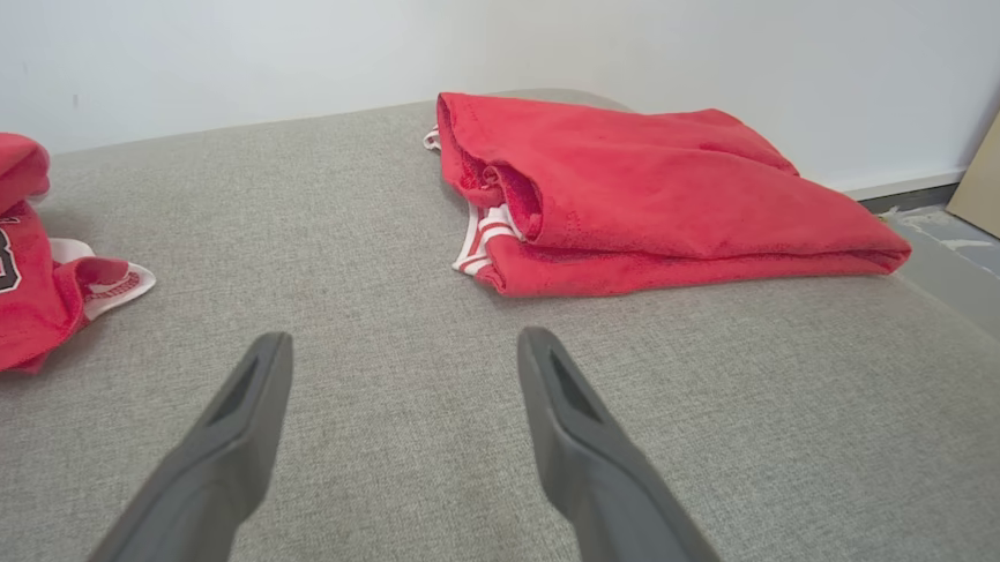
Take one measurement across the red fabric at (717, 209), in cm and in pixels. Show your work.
True size ≈ 20.9 cm
Edges: (460, 193), (878, 219)
Size in pixels = sqrt((878 - 460)^2 + (219 - 193)^2) = 419 px
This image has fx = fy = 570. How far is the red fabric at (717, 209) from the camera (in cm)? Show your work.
Depth = focal length * true size / size in pixels = 570 * 20.9 / 419 = 28.4 cm
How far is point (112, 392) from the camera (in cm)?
21.4
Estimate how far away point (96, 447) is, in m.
0.197
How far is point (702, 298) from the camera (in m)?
0.252
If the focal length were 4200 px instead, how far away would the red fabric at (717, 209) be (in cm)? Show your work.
Depth = focal length * true size / size in pixels = 4200 * 20.9 / 419 = 209.5 cm
